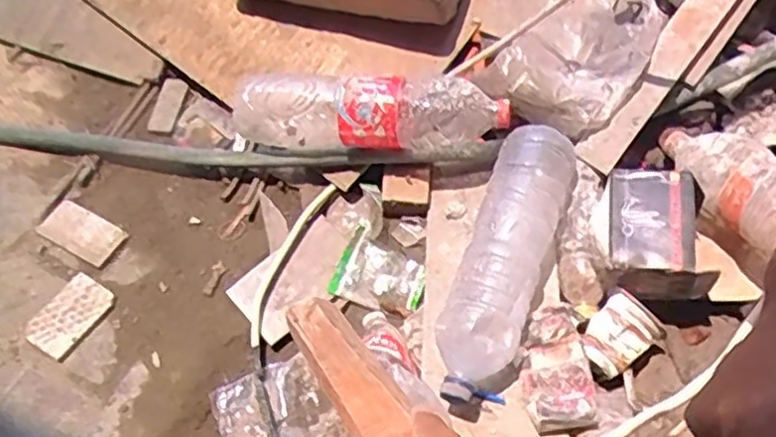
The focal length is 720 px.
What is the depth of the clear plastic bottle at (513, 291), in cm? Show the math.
Endpoints: (551, 126), (454, 412)
Actual size ~ 32.5 cm
Size in the image = sqrt((551 - 454)**2 + (412 - 126)**2) = 302 px
Depth = focal length * actual size / size in the image = 720 * 32.5 / 302 = 77.5 cm
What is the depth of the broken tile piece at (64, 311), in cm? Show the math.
Endpoints: (100, 283), (37, 347)
Actual size ~ 10.3 cm
Size in the image = sqrt((100 - 37)**2 + (347 - 283)**2) = 90 px
Depth = focal length * actual size / size in the image = 720 * 10.3 / 90 = 82.4 cm
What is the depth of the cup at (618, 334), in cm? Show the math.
Endpoints: (593, 371), (651, 312)
Actual size ~ 8.8 cm
Size in the image = sqrt((651 - 593)**2 + (371 - 312)**2) = 83 px
Depth = focal length * actual size / size in the image = 720 * 8.8 / 83 = 76.3 cm
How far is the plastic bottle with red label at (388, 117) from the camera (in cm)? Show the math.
Endpoints: (232, 113), (510, 113)
Actual size ~ 33.2 cm
Size in the image = 510 - 232 = 278 px
Depth = focal length * actual size / size in the image = 720 * 33.2 / 278 = 86.0 cm
